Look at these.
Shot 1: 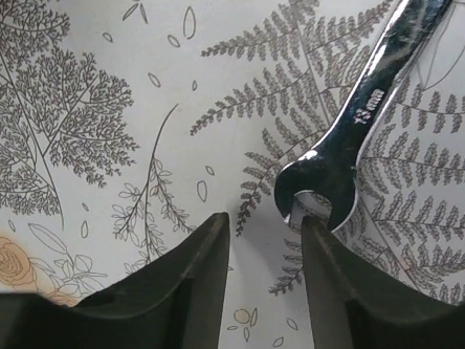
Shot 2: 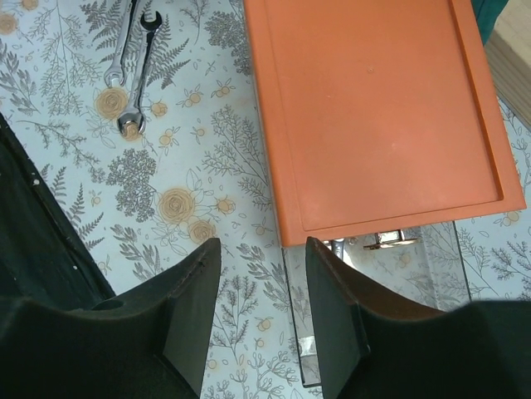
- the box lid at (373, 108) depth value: 224 millimeters.
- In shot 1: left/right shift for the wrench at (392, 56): 39 millimeters right.
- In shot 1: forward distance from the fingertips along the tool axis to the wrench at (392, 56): 26 millimeters.
